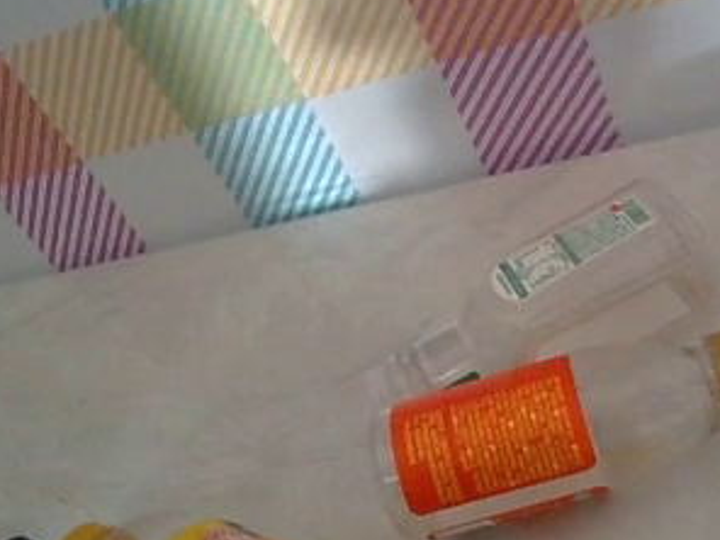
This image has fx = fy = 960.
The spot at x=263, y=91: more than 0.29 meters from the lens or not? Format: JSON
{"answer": true}
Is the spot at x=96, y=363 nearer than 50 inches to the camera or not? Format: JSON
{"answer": true}
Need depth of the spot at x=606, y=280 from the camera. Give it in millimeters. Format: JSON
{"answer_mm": 403}
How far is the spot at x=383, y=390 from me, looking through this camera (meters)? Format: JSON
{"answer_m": 0.425}
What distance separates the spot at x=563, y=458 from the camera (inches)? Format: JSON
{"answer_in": 13.9}
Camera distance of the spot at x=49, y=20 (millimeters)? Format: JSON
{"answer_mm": 597}
